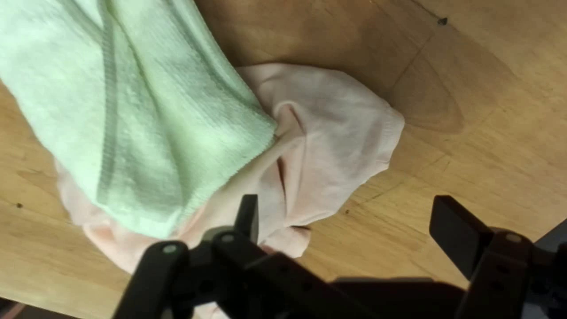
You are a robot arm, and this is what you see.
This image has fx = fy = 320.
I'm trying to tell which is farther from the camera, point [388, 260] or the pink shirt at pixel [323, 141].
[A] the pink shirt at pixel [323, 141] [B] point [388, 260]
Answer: [B] point [388, 260]
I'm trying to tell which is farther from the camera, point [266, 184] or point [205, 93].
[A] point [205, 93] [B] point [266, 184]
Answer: [B] point [266, 184]
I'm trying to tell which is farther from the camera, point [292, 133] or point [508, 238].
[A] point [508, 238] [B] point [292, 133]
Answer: [B] point [292, 133]
